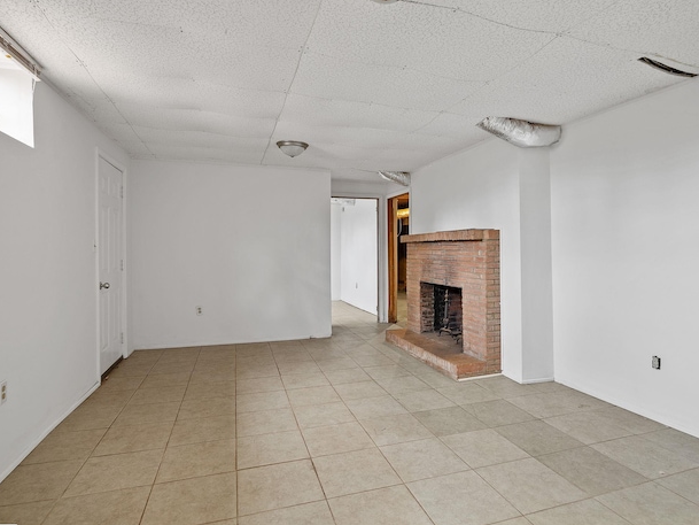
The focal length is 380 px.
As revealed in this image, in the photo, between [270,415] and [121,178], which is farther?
[121,178]

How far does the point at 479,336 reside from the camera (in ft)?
12.4

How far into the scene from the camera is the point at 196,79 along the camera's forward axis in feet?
8.23

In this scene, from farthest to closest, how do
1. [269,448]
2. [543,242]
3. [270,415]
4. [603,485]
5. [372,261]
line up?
[372,261] > [543,242] > [270,415] > [269,448] > [603,485]

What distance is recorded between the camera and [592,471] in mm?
2083

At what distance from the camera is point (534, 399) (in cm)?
312

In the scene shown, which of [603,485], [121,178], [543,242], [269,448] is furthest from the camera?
[121,178]

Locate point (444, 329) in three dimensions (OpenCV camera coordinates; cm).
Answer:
(120, 84, 482)

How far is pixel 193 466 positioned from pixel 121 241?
3.05 m

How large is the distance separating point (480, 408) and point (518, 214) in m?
1.73

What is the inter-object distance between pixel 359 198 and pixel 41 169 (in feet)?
14.4

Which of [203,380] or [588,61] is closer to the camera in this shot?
[588,61]

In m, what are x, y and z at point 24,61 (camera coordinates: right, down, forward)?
(-1.85, -1.14, 2.18)

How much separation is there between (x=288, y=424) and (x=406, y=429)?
817 mm

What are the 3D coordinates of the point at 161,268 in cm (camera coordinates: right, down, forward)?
(-233, 7, 475)

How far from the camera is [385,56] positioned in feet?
7.30

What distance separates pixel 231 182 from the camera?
4960 mm

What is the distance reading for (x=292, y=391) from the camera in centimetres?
331

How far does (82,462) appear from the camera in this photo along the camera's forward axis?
2201 mm

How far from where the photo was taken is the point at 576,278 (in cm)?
331

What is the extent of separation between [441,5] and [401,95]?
1.06 metres

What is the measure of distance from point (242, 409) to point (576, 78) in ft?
10.9

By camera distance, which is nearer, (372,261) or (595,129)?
(595,129)
